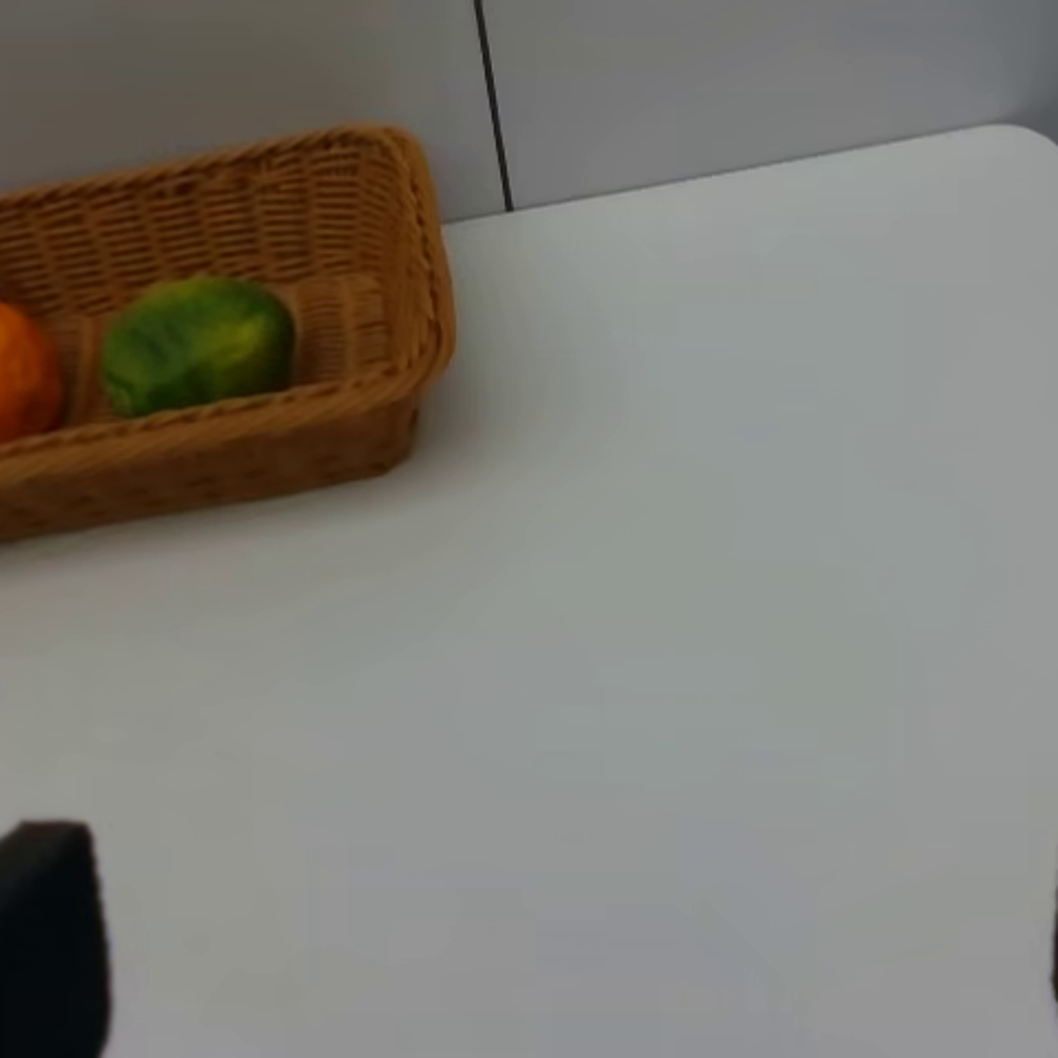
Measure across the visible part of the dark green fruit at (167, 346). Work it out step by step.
Physical size ≈ 7.8 cm
Endpoints: (101, 358), (292, 324)
Apparent size = √((292 − 101)² + (358 − 324)²) = 194 px
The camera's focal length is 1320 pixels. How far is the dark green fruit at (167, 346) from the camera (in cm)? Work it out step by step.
Depth = focal length × physical size / apparent size = 1320 × 7.8 / 194 = 53.1 cm
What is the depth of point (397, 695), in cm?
47.6
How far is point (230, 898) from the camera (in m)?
0.427
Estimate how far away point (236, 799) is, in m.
0.453
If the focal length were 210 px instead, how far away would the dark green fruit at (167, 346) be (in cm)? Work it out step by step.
Depth = focal length × physical size / apparent size = 210 × 7.8 / 194 = 8.4 cm
